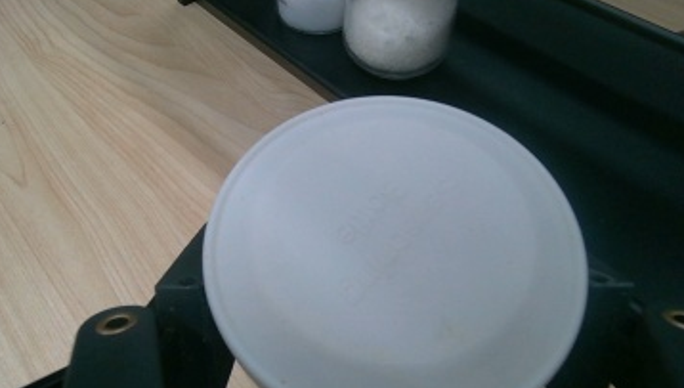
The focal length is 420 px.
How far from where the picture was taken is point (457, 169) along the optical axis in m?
0.081

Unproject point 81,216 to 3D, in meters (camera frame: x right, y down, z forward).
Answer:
(-0.141, 0.012, 0.219)

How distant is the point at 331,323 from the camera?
2.56 inches

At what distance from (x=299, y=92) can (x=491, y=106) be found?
0.119 meters

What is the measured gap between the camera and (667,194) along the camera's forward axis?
0.213m

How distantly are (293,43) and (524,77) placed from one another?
0.487 ft

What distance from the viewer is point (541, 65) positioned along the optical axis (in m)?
0.269

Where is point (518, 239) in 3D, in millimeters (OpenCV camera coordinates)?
(31, 8, 73)

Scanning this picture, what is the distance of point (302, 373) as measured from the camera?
60 mm

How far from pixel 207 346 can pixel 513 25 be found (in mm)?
296

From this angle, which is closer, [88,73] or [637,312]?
[637,312]

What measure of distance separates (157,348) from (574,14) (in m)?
0.340

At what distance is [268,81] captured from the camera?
0.277m

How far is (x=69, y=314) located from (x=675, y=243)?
287mm

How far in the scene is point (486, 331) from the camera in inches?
2.53

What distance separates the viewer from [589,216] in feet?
0.675

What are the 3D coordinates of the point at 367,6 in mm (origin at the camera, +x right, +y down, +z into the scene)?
(14, -101, 229)

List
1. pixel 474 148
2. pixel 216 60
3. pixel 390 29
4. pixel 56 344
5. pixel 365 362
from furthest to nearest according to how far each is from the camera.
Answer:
1. pixel 216 60
2. pixel 390 29
3. pixel 56 344
4. pixel 474 148
5. pixel 365 362

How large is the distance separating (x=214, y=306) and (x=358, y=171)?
36 mm

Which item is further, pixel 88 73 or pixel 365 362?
pixel 88 73

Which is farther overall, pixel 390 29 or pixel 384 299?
pixel 390 29

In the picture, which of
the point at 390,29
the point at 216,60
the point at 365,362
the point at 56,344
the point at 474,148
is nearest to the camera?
the point at 365,362

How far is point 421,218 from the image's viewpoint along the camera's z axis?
0.247 ft
